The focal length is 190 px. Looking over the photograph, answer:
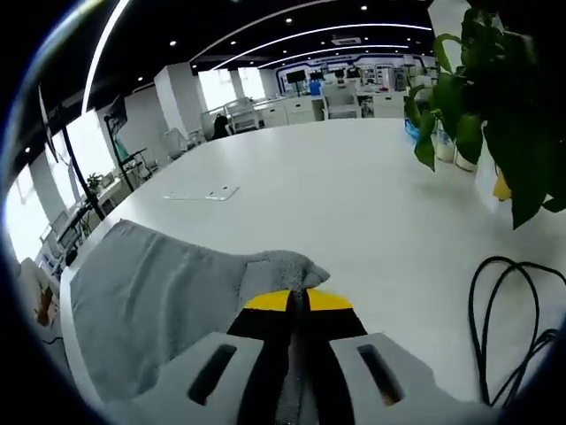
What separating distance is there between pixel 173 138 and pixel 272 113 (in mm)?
1993

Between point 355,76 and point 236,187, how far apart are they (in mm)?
5812

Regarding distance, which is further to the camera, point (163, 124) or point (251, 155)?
point (163, 124)

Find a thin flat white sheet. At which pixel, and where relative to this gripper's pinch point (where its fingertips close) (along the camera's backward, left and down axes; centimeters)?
(202, 194), offset (-28.0, 22.7, -8.3)

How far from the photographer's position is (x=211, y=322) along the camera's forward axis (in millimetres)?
148

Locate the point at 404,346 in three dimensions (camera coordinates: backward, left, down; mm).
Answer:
(-98, -90, 113)

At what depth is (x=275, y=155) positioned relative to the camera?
0.499 m

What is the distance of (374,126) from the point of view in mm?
569

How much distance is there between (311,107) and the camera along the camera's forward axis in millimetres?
2270

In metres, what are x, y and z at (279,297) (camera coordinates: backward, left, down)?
(-0.096, 0.008, 0.052)

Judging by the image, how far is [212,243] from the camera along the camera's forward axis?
0.255 metres

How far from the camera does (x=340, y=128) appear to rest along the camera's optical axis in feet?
1.968

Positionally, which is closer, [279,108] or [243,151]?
[243,151]

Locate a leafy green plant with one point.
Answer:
(495, 88)

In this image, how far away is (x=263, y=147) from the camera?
1.947 ft

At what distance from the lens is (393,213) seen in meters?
0.223

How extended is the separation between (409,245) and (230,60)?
22.320ft

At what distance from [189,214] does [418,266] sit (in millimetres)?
391
